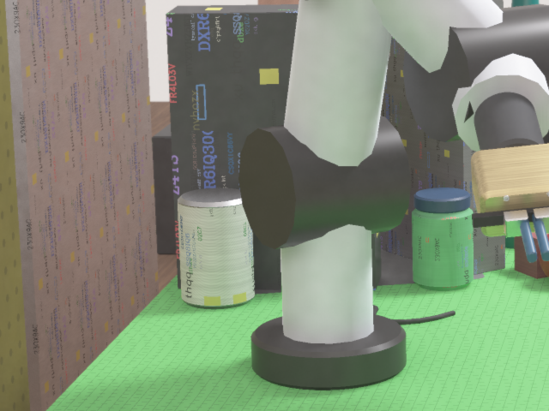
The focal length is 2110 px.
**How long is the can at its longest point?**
around 0.4 ft

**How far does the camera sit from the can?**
around 6.9 ft

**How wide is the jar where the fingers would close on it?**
around 0.2 ft

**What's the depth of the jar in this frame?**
around 7.0 ft

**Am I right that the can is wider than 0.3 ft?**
no

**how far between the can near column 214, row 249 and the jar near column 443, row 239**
around 0.8 ft

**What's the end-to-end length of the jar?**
around 0.3 ft

